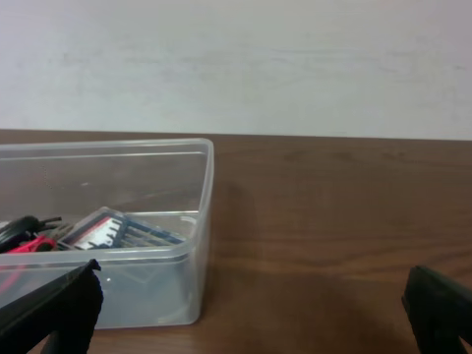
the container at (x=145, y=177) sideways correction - 13 centimeters to the left
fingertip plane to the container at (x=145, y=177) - 28 centimeters
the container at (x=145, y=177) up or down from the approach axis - down
